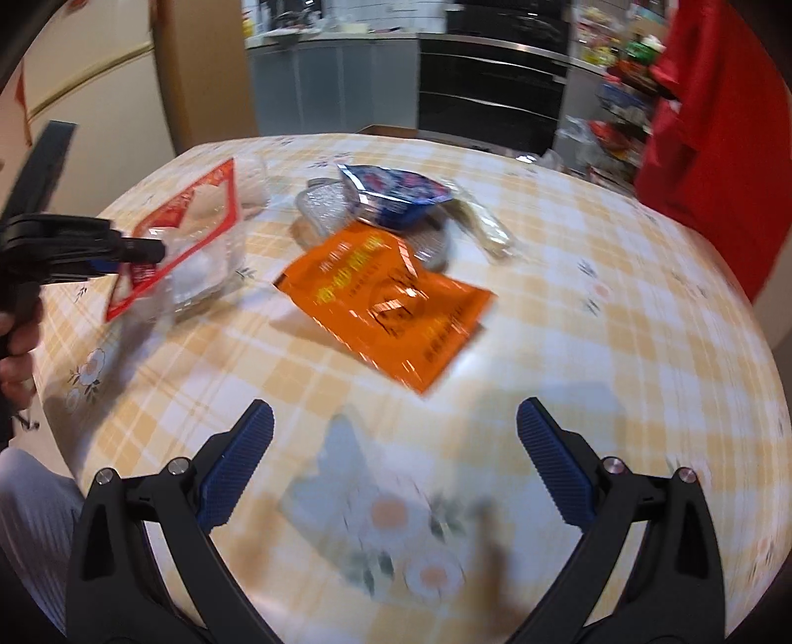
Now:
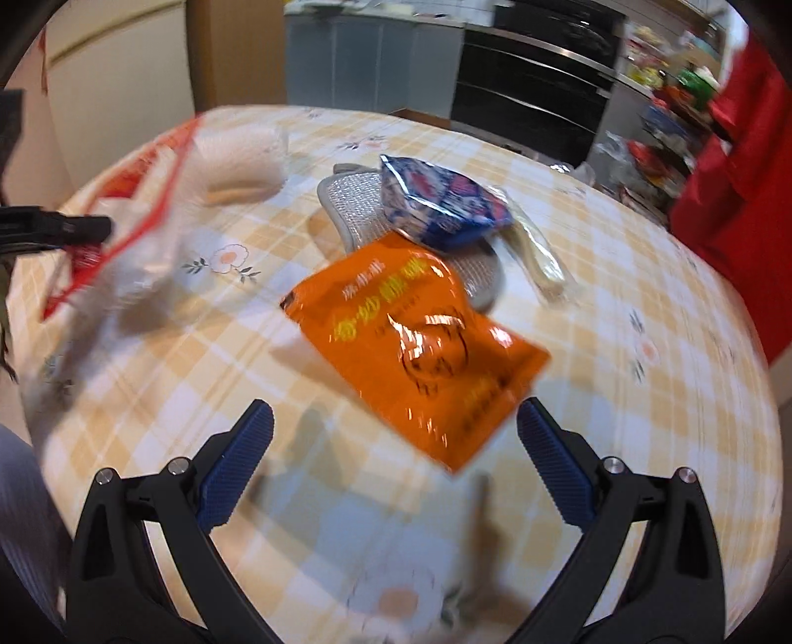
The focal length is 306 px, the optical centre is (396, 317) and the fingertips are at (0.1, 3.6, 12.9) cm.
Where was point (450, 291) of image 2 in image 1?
[402, 255]
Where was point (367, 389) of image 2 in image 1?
[347, 336]
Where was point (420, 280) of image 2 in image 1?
[378, 250]
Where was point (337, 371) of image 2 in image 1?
[322, 325]
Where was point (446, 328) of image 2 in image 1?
[403, 283]
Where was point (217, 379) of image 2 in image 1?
[228, 351]
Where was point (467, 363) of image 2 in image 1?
[424, 308]
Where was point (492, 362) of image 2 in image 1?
[444, 305]
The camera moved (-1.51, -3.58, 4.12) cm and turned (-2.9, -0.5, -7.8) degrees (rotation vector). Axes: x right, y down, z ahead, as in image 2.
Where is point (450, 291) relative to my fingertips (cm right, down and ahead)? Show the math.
In image 1: (402, 255)
Lens distortion: small
Corrected for the turn = (402, 255) rotated by (2.9, 0.5, 7.8) degrees = (414, 240)
Disparity in y = 240 - 291 = -51 px
Pixels from centre = 240 - 317 = -77 px
Depth = (focal length * move down - pixels from centre * move ahead) / disparity = (306 * (-3.58) - (-77) * 4.12) / (-51) = (-1095.48 - (-317.24)) / (-51) = -778.24 / (-51) = 15.3 cm
Right of the camera = (x - centre x) * depth / focal length = (450 - 396) * 15.3 / 306 = 2.7 cm
Down from the camera = (y - centre y) * depth / focal length = (291 - 317) * 15.3 / 306 = -1.3 cm
Offset = (right, down, depth) - fingertips = (2.7, -1.3, 15.3) - (0.1, 3.6, 12.9) = (2.6, -4.9, 2.4) cm
Is that point where the fingertips would close? no
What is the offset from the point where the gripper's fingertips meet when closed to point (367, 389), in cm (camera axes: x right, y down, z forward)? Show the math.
In image 1: (347, 336)
Lens distortion: small
Corrected for the turn = (347, 336) rotated by (2.9, 0.5, 7.8) degrees = (349, 314)
Disparity in y = 314 - 389 = -75 px
Pixels from centre = 314 - 317 = -3 px
Depth = (focal length * move down - pixels from centre * move ahead) / disparity = (306 * (-3.58) - (-3) * 4.12) / (-75) = (-1095.48 - (-12.36)) / (-75) = -1083.12 / (-75) = 14.4 cm
Right of the camera = (x - centre x) * depth / focal length = (367 - 396) * 14.4 / 306 = -1.4 cm
Down from the camera = (y - centre y) * depth / focal length = (389 - 317) * 14.4 / 306 = 3.4 cm
Offset = (right, down, depth) - fingertips = (-1.4, 3.4, 14.4) - (0.1, 3.6, 12.9) = (-1.5, -0.2, 1.5) cm
Is that point where the fingertips would close? no
